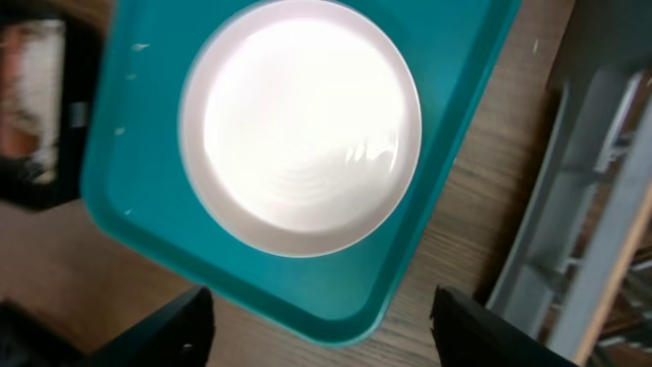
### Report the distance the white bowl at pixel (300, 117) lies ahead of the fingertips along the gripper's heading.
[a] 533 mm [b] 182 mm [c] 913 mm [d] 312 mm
b

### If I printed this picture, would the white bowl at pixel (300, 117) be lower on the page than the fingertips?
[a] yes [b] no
b

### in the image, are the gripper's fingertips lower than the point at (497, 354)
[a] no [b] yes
a

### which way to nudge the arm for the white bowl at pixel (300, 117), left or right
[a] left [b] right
a

